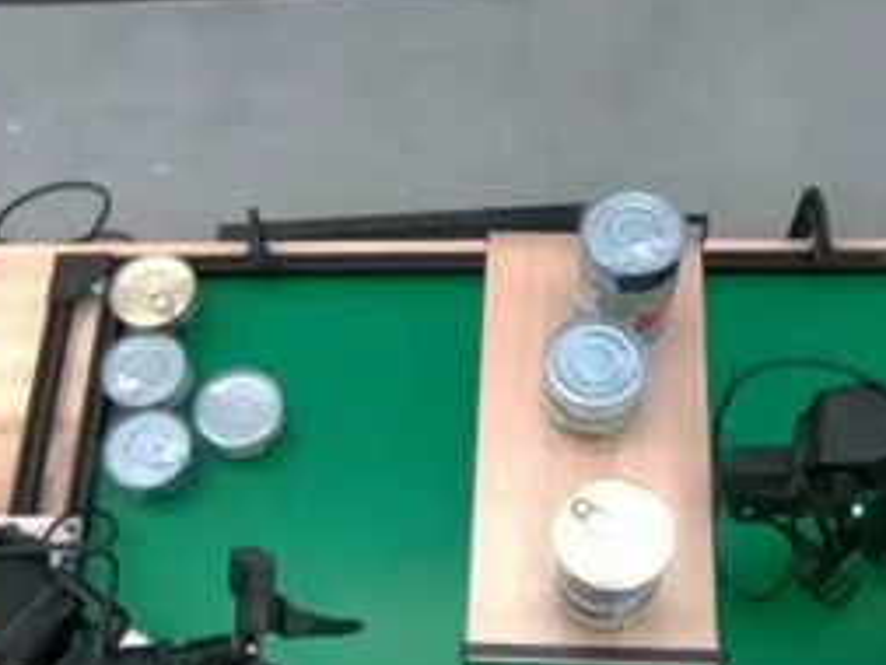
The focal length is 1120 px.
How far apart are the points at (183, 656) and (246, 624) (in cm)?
5.1
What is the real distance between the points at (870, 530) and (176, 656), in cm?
53.6
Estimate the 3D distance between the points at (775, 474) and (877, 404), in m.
0.11
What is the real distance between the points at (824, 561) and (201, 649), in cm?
51.1
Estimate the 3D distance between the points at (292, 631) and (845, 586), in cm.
45.8
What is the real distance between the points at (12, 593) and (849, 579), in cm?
64.1
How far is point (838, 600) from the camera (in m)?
0.94
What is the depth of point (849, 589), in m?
0.93
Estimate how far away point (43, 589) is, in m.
0.72
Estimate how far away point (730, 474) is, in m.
0.88
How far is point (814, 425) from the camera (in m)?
0.81
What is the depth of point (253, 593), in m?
0.77
